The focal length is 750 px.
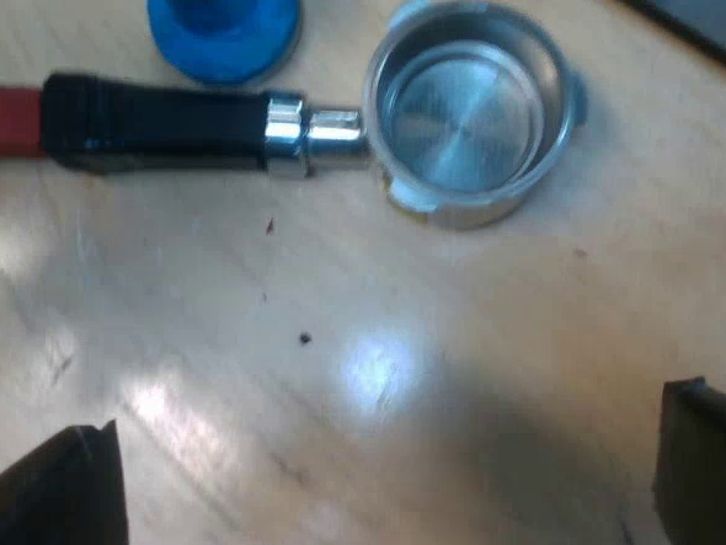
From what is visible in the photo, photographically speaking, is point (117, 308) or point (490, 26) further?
point (117, 308)

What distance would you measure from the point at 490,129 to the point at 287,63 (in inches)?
2.96

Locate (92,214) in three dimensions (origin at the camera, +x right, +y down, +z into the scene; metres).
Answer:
(-0.093, -0.020, 0.261)

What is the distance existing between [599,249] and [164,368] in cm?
14.9

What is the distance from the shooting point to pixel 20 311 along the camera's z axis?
0.852ft

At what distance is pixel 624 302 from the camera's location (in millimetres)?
242

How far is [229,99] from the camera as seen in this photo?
235 mm

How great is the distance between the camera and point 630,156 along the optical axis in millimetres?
246

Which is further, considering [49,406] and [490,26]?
[49,406]

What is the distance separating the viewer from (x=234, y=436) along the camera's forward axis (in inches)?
9.79

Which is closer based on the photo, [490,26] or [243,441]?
[490,26]

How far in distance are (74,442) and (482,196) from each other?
137 mm

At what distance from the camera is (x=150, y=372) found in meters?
0.25

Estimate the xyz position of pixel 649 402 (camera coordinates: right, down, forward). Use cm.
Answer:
(9.1, 4.1, 23.8)

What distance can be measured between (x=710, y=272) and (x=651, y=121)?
5.2 centimetres

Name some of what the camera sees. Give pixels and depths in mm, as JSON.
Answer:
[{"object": "blue tamper", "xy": [223, 17], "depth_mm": 235}, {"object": "metal holder", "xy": [311, 128], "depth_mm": 235}, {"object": "desk", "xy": [398, 388], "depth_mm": 245}]

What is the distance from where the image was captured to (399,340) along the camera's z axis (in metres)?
0.25

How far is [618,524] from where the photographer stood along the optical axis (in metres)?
0.23
